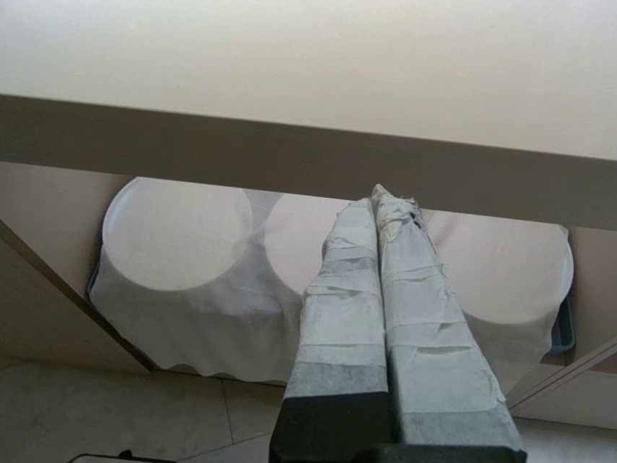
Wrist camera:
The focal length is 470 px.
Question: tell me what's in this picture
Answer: a gripper with two wrapped fingers is reaching toward some round white things covered by a thin pale sheet, inside what looks like an open cabinet or drawer with a tiled floor below.

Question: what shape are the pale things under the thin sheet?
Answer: they look round, like flat discs.

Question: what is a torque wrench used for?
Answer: it's used to tighten bolts or nuts to a specific torque.

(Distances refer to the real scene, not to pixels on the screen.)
Question: How far does the spot at pixel (190, 384) sit from the spot at pixel (153, 183)?
Answer: About 53.9 cm.

Question: Distance, the open cabinet seen at (3, 249) to the spot at pixel (123, 165)?
Answer: It comes to 30.1 cm.

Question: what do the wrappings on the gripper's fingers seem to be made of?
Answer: they look like strips of whitish tape.

